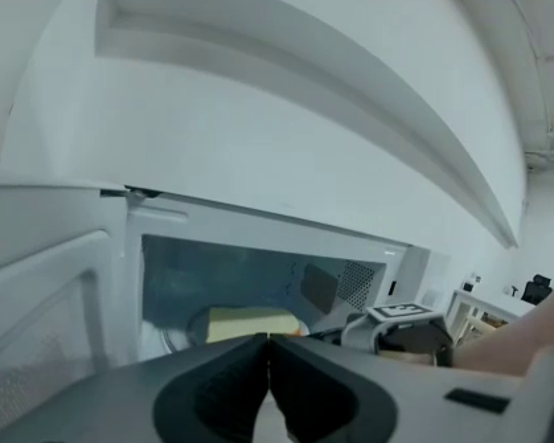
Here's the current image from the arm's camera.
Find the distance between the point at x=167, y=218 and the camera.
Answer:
13.3 cm
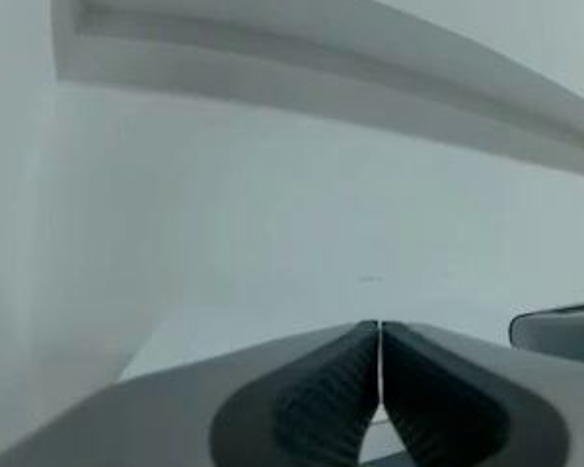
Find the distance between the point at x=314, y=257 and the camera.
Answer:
50.8 cm
